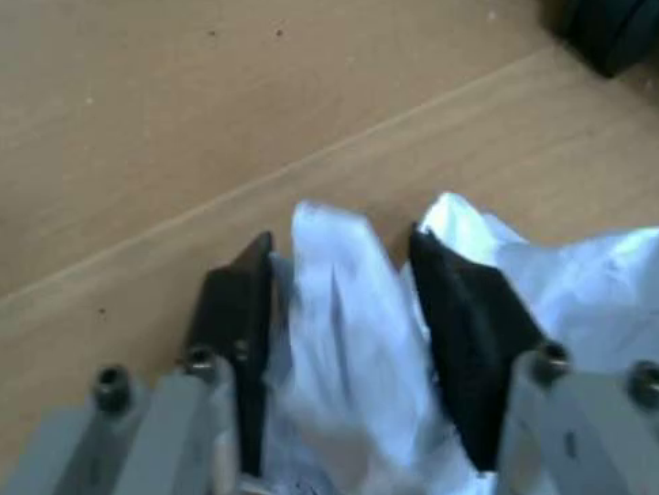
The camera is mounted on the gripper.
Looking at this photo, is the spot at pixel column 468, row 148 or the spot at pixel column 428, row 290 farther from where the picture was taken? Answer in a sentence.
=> Of the spot at pixel column 468, row 148 and the spot at pixel column 428, row 290, the one farther from the camera is the spot at pixel column 468, row 148.
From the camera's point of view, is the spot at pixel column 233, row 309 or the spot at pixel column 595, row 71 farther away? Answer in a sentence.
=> Of the spot at pixel column 595, row 71 and the spot at pixel column 233, row 309, the more distant from the viewpoint is the spot at pixel column 595, row 71.
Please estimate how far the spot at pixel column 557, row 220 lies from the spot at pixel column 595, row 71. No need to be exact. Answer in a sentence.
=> Between the spot at pixel column 557, row 220 and the spot at pixel column 595, row 71, the distance is 0.12 meters.
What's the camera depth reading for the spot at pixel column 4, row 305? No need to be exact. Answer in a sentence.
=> From the viewpoint of this photo, the spot at pixel column 4, row 305 is 0.15 meters away.
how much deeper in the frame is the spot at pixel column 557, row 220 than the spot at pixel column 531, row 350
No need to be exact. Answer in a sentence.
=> With the spot at pixel column 531, row 350 set to zero depth, the spot at pixel column 557, row 220 sits at 0.13 meters.
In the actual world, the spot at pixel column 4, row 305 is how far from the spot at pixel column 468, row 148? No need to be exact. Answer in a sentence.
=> The spot at pixel column 4, row 305 and the spot at pixel column 468, row 148 are 0.21 meters apart.
